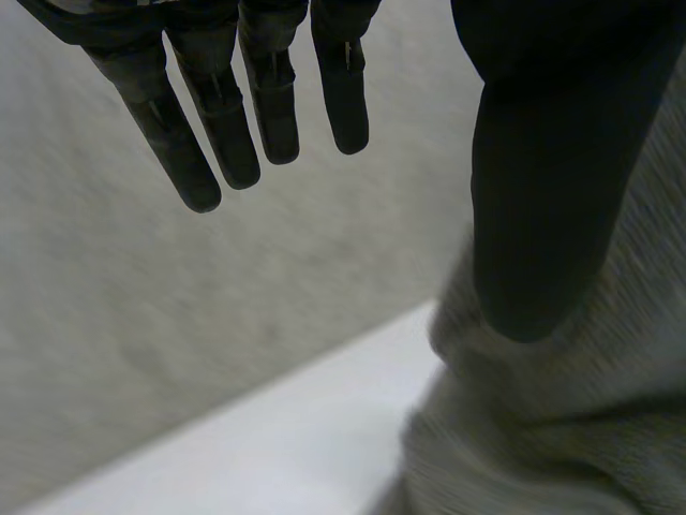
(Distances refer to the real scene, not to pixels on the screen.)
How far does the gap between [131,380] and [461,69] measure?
1.02 m

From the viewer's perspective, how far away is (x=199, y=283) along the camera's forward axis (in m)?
0.57

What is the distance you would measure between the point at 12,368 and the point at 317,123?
55.6 cm

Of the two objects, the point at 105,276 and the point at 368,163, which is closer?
the point at 105,276

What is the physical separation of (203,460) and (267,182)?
39.9 cm

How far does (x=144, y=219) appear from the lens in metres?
0.53

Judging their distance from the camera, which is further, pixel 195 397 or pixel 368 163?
pixel 368 163

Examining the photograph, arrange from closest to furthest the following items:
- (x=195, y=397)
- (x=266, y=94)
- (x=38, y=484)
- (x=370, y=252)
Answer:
1. (x=266, y=94)
2. (x=38, y=484)
3. (x=195, y=397)
4. (x=370, y=252)

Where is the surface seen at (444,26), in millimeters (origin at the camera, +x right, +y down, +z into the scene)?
(249, -583, 1036)

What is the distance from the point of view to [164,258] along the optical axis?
545mm

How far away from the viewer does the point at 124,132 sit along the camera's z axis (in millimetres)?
529

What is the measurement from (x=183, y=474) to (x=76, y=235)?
11.59 inches

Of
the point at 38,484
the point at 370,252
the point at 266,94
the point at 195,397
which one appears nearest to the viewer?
the point at 266,94

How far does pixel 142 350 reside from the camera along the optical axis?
1.691ft

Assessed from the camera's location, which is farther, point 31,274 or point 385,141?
point 385,141

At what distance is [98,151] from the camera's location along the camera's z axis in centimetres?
50.6

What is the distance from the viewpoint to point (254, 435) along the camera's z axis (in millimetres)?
493

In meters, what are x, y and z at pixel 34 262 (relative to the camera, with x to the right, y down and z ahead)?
(-0.337, 0.001, 0.454)

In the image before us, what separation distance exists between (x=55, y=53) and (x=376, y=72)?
22.25 inches

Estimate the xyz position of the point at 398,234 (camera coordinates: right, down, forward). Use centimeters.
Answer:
(10.9, -5.4, 85.2)

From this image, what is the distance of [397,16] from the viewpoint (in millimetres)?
916

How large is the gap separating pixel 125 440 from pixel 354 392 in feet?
0.91

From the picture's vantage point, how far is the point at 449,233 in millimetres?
973
